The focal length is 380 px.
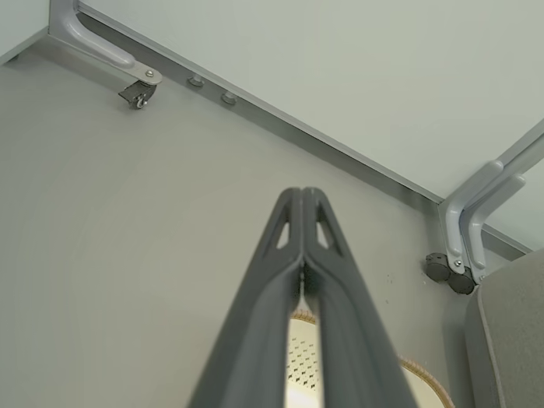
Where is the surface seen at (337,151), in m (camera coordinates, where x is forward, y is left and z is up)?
(0.975, -0.171, 0.136)

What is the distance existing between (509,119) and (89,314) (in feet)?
2.721

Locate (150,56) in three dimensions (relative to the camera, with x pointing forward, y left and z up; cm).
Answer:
(85.3, 27.4, 33.5)

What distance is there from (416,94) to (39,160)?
0.699 metres

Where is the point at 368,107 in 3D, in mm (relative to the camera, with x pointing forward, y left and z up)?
(796, -208, 206)

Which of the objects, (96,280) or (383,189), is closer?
(96,280)

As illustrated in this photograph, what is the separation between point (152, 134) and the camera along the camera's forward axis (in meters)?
0.748

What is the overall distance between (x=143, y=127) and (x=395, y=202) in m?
0.616

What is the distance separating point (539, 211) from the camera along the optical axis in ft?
2.909

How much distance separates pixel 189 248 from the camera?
63.9 cm

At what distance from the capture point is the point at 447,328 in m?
0.772

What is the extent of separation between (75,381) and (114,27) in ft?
2.177

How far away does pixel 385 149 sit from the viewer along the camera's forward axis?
2.822 feet

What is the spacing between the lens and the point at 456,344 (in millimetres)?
753

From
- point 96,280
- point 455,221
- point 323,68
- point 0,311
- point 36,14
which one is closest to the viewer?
point 0,311

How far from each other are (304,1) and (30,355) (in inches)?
26.92

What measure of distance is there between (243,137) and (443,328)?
58.1cm

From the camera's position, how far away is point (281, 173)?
839 millimetres

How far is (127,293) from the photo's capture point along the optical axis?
21.98 inches

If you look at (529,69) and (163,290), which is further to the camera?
(529,69)

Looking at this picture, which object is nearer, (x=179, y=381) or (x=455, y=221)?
(x=179, y=381)

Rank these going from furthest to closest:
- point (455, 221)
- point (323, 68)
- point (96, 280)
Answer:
1. point (455, 221)
2. point (323, 68)
3. point (96, 280)

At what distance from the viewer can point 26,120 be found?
2.131ft
